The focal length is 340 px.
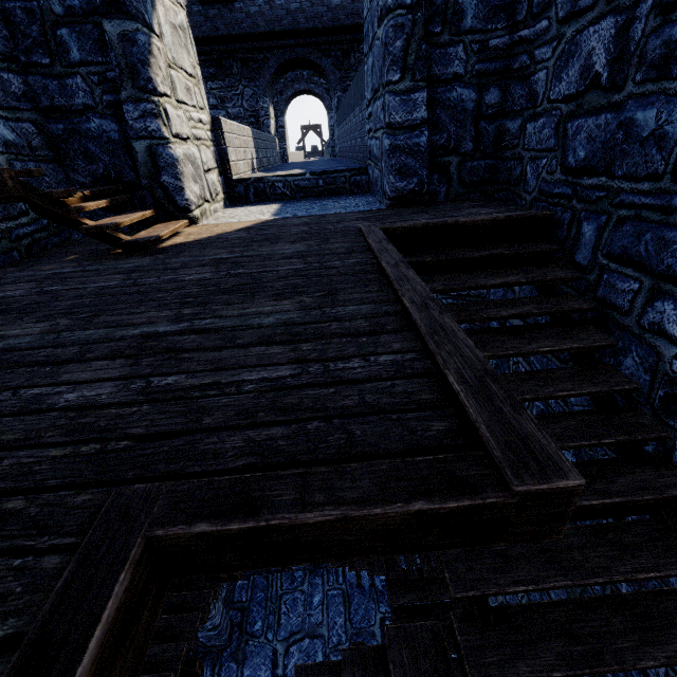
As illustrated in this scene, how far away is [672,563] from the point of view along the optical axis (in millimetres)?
2096

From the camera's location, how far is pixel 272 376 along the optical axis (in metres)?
1.41

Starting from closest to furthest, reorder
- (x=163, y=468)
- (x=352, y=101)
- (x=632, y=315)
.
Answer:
(x=163, y=468)
(x=632, y=315)
(x=352, y=101)

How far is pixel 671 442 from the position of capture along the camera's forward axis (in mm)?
2674

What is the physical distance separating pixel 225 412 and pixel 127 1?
4.96 m

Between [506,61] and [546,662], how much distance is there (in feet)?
18.9

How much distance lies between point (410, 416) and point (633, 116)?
3369mm

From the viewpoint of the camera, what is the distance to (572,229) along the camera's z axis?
352 centimetres

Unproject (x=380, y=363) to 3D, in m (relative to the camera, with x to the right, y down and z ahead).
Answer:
(0.18, 0.11, 1.43)

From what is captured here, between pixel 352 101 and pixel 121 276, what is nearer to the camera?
pixel 121 276

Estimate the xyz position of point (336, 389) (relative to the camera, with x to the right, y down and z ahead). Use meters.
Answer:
(-0.01, 0.20, 1.30)

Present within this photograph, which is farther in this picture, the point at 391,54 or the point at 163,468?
the point at 391,54

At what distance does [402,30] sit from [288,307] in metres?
3.94

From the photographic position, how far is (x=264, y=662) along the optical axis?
793cm

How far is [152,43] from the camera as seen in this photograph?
4.04 m

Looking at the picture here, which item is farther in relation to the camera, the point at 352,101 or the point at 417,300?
the point at 352,101

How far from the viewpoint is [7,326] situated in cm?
210

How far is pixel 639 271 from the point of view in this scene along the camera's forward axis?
2.81 m

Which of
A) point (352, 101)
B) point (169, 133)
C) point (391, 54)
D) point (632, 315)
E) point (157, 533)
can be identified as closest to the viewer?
point (157, 533)

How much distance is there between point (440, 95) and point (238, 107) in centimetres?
1288

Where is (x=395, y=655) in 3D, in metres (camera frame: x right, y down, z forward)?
(0.34, 1.92, 2.06)

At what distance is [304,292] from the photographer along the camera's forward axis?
2.22 m

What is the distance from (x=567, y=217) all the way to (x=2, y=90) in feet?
20.9
